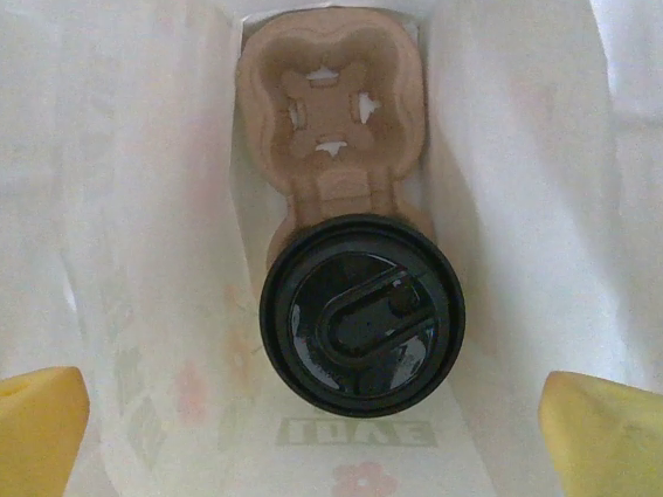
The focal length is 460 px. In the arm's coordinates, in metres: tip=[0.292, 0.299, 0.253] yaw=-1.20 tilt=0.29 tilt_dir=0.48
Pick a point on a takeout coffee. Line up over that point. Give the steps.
Takeout coffee: pixel (361, 325)
Going straight down, the gripper lands at: (322, 268)
Gap right in the image ~ 0.016 m
Gap up in the image ~ -0.022 m
Image right, in the arm's axes = (cos(yaw), sin(yaw)) = (cos(-1.20), sin(-1.20)) = (0.362, -0.932)
Image up, in the arm's axes = (-sin(yaw), cos(yaw)) = (0.932, 0.362)
Move = gap right * image right + gap up * image up = 0.016 * (0.362, -0.932) + (-0.022) * (0.932, 0.362) = (-0.015, -0.023) m
Goal = tip + move = (0.292, 0.299) + (-0.015, -0.023) = (0.277, 0.276) m
Length of the move = sqrt((-0.015)**2 + (-0.023)**2) = 0.027 m
Lined up to begin with (within 0.02 m)? 0.027 >= 0.02, so no
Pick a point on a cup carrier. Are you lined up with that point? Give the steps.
Cup carrier: pixel (329, 99)
Going straight down, the gripper lands at: (322, 268)
Gap right in the image ~ 0.001 m
Gap up in the image ~ 0.080 m
Image right, in the arm's axes = (cos(yaw), sin(yaw)) = (cos(-1.20), sin(-1.20)) = (0.362, -0.932)
Image up, in the arm's axes = (-sin(yaw), cos(yaw)) = (0.932, 0.362)
Move = gap right * image right + gap up * image up = 0.001 * (0.362, -0.932) + 0.080 * (0.932, 0.362) = (0.075, 0.028) m
Goal = tip + move = (0.292, 0.299) + (0.075, 0.028) = (0.367, 0.327) m
Length of the move = sqrt(0.075**2 + 0.028**2) = 0.080 m
Lined up (within 0.02 m)? 0.080 >= 0.02, so no
